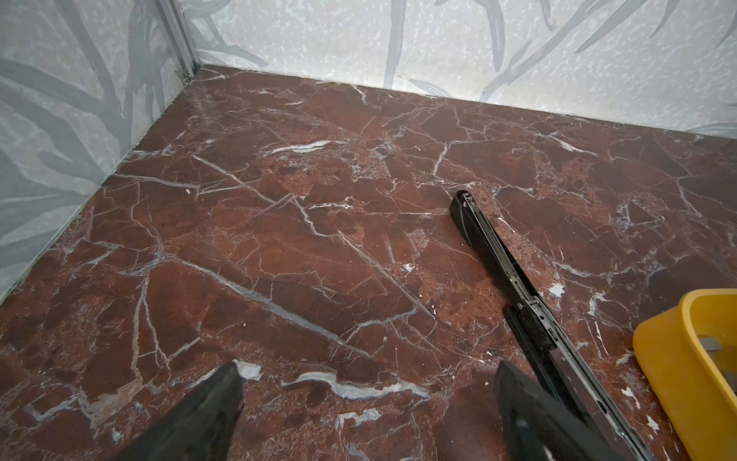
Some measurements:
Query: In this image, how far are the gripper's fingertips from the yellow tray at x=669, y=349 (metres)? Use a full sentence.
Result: The gap from the gripper tips to the yellow tray is around 0.304 meters.
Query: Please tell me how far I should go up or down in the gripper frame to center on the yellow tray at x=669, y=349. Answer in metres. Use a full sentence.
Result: The gripper's vertical error to the yellow tray at x=669, y=349, expressed in its own frame, is 0.104 meters down.
